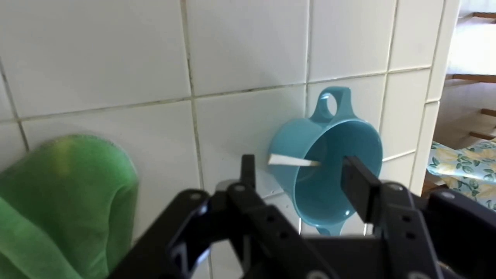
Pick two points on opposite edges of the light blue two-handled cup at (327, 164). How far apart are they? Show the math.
Actual span ≈ 9.3 cm
Opposite edges: (285, 192), (378, 131)
Apparent span = √((378 − 285)² + (192 − 131)²) = 111 px
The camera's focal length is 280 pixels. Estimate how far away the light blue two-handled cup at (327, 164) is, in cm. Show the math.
Distance from the camera = focal length × actual span ÷ apparent span = 280 × 9.3 ÷ 111 = 23.5 cm
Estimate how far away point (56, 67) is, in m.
0.178
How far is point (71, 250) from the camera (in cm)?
19.7
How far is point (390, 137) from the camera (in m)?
0.352
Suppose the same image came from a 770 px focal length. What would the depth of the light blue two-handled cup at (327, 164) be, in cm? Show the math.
Distance from the camera = focal length × actual span ÷ apparent span = 770 × 9.3 ÷ 111 = 64.5 cm
